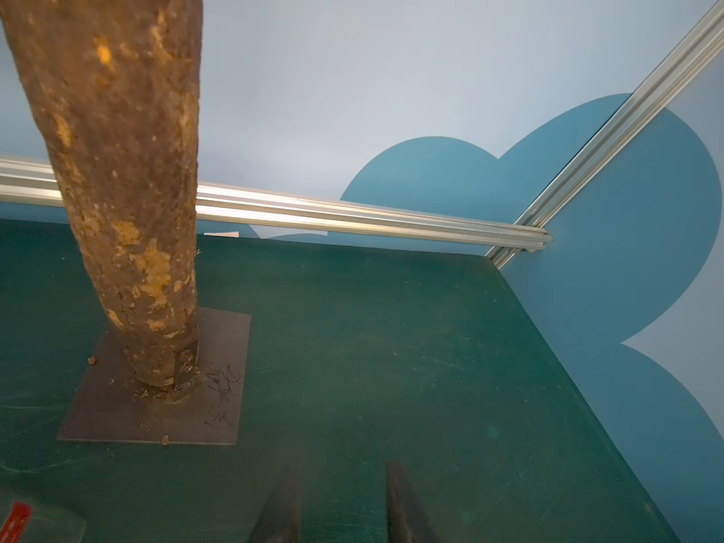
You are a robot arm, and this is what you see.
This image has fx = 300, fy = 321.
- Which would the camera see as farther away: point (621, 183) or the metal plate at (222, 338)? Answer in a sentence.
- Out of point (621, 183) and the metal plate at (222, 338), the one further from the camera is point (621, 183).
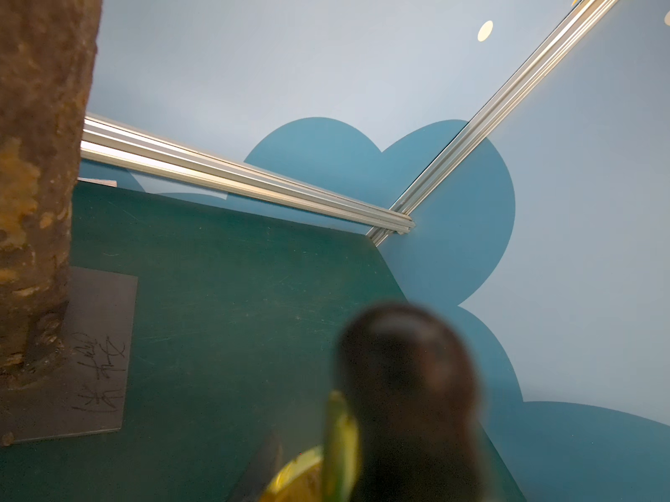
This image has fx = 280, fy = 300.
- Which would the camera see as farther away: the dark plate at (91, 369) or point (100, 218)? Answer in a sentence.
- Out of the dark plate at (91, 369) and point (100, 218), the one further from the camera is point (100, 218).
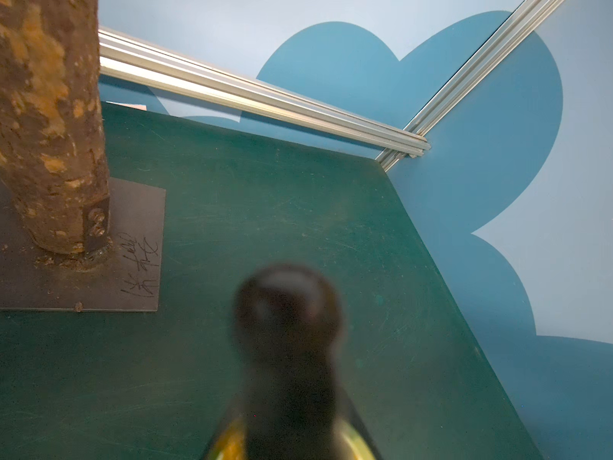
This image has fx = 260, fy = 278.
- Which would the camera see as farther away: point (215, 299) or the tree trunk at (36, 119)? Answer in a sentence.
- Out of point (215, 299) and the tree trunk at (36, 119), the one further from the camera is point (215, 299).
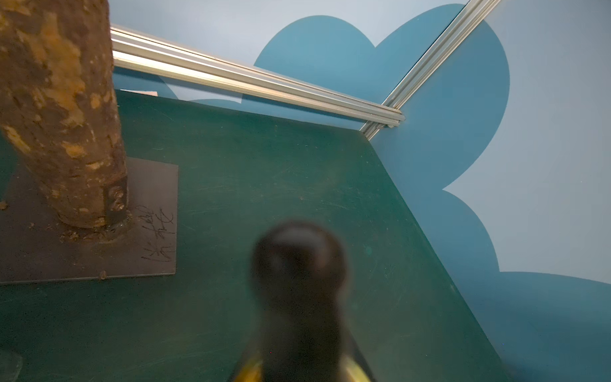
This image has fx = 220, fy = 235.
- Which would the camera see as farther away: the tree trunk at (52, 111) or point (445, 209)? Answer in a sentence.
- Out of the tree trunk at (52, 111) and point (445, 209), the one further from the camera is point (445, 209).
